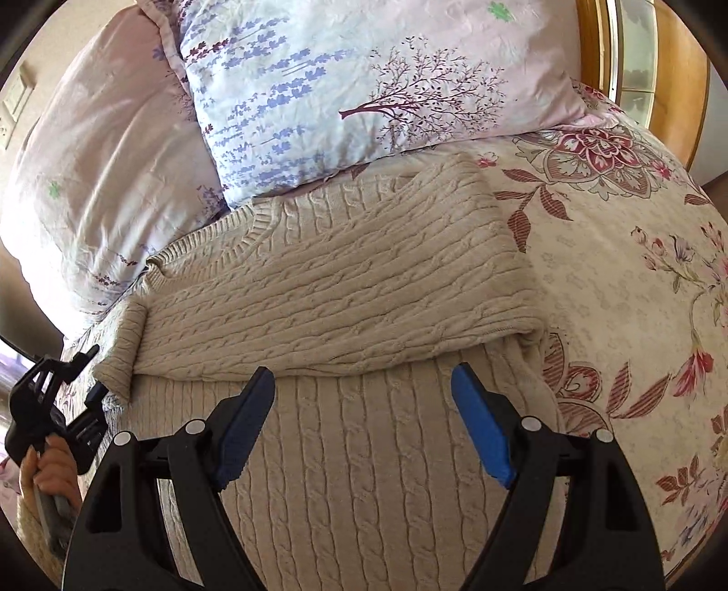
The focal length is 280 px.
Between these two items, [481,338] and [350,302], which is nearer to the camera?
[481,338]

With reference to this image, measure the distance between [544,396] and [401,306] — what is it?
93 millimetres

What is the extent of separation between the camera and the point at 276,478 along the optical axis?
0.135 meters

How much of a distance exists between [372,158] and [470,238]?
5.63 inches

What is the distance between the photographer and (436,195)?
175mm

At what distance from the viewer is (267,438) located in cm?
15.0

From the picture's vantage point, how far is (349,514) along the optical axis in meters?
0.113

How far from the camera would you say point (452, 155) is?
0.177 m

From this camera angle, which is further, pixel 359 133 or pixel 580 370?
pixel 359 133

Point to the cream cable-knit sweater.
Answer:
(346,291)

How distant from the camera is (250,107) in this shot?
19.2cm

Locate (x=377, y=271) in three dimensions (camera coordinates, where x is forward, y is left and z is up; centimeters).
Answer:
(17.6, -0.9, 1.5)

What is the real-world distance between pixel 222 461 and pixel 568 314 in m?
0.176

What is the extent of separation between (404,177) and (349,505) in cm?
22.8

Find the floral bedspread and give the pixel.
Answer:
(637, 282)

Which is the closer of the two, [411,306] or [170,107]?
[411,306]

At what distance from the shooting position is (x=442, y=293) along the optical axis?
5.81 inches

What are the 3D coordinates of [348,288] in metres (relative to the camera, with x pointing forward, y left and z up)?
(0.181, 0.009, 0.004)

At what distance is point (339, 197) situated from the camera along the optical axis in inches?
9.09
